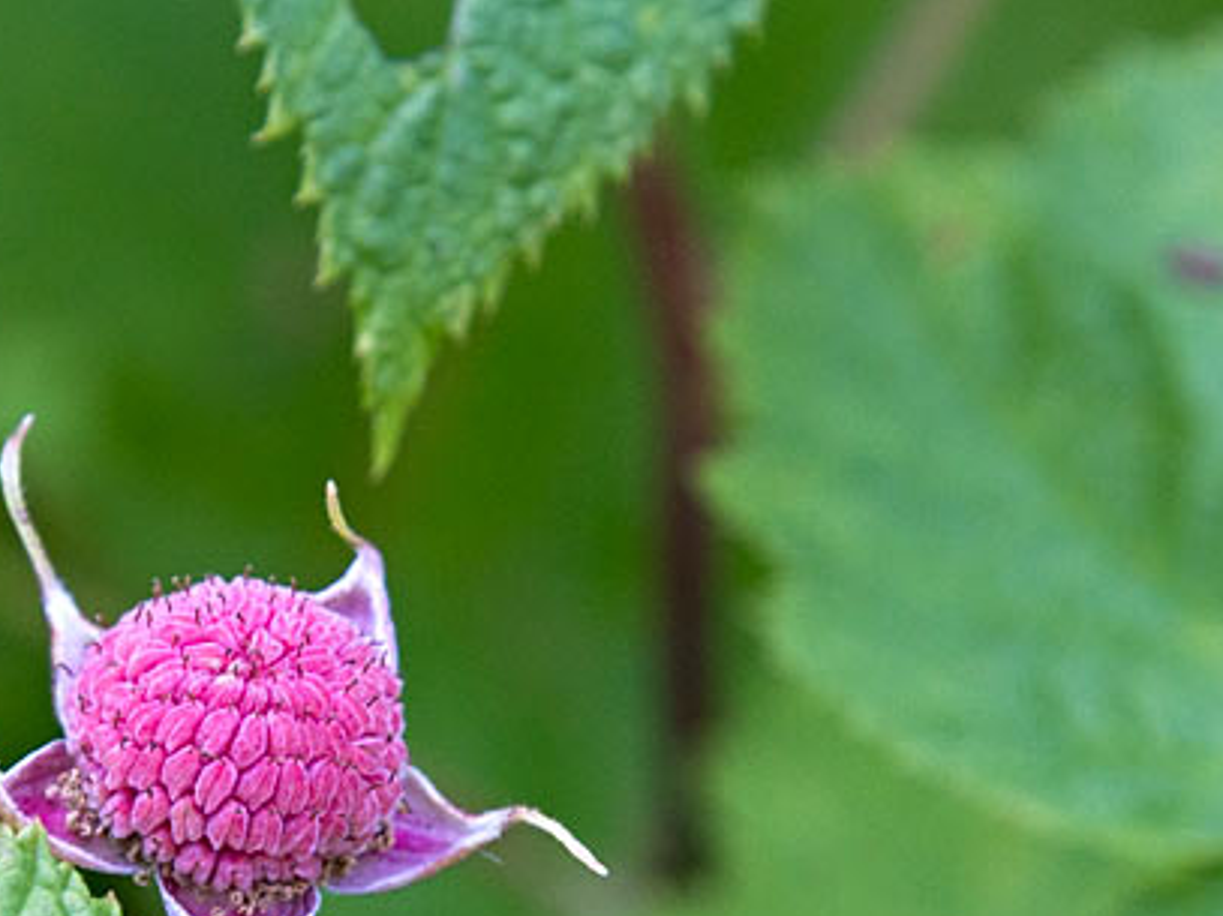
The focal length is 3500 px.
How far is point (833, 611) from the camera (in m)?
0.226
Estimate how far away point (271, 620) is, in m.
0.156
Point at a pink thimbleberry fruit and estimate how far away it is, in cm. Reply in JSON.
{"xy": [238, 752], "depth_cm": 15.4}
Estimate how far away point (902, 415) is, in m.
0.231
